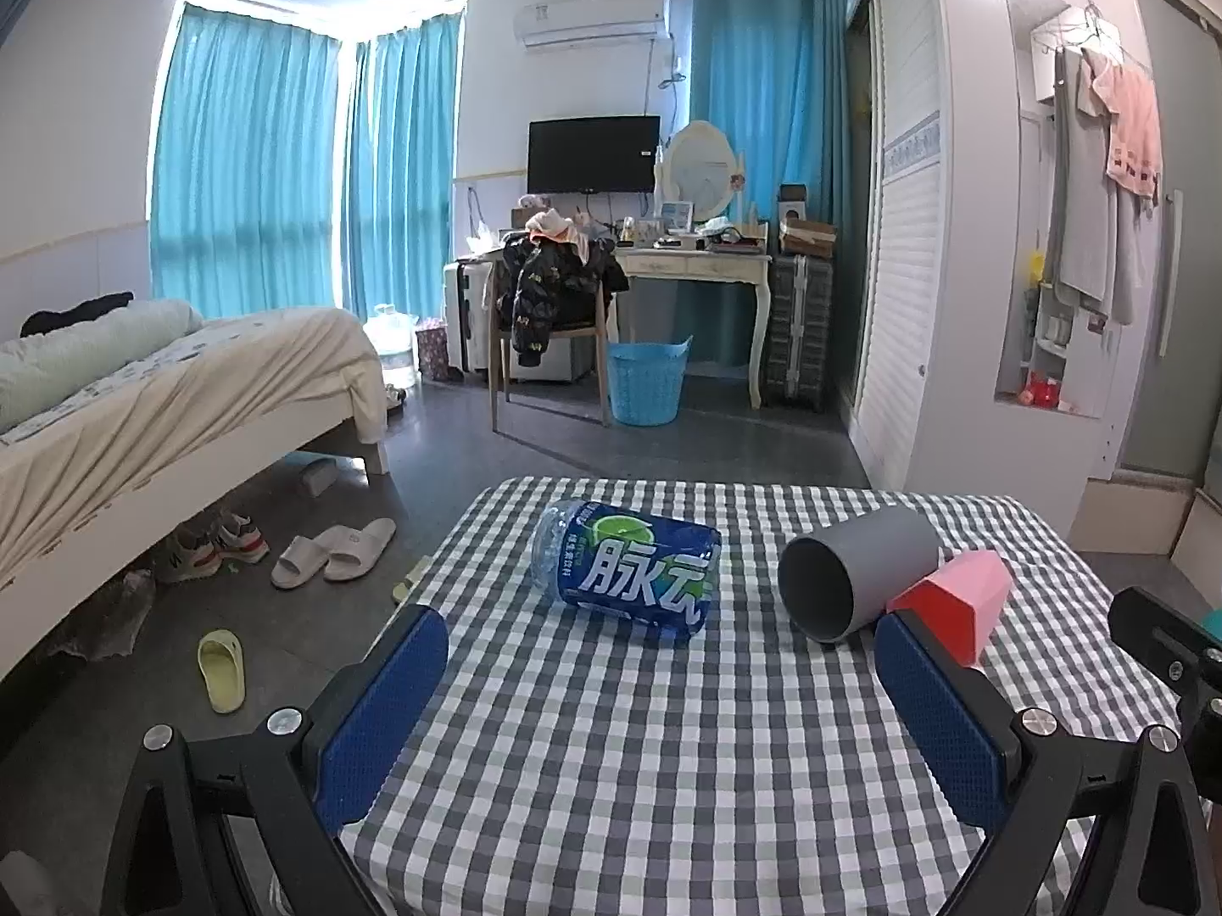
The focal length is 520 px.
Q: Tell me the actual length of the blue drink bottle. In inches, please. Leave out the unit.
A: 4.5
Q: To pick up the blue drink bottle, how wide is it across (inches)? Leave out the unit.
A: 2.5
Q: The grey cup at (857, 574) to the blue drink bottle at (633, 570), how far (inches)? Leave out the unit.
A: 5.2
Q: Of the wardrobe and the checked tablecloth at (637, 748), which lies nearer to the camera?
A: checked tablecloth
